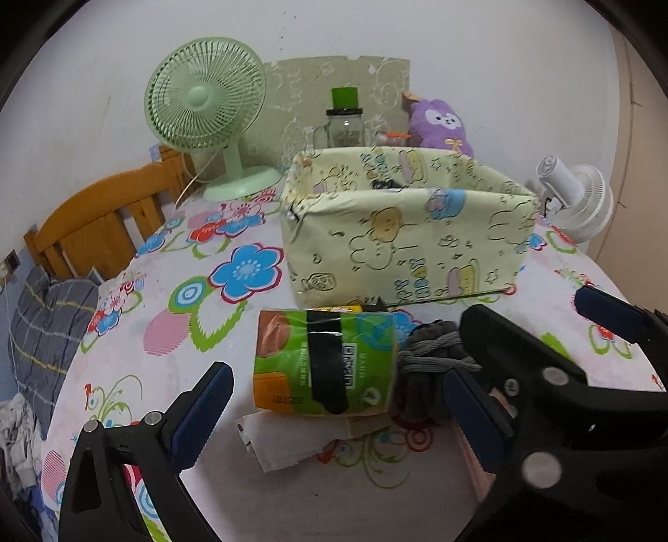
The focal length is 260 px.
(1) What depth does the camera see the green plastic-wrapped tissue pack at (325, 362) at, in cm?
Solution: 12.0cm
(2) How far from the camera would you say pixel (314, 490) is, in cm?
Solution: 10.9cm
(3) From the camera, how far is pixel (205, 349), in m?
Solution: 0.186m
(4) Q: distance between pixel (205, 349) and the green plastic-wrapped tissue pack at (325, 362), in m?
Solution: 0.121m
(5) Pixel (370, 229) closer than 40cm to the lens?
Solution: Yes
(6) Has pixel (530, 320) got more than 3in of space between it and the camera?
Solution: Yes
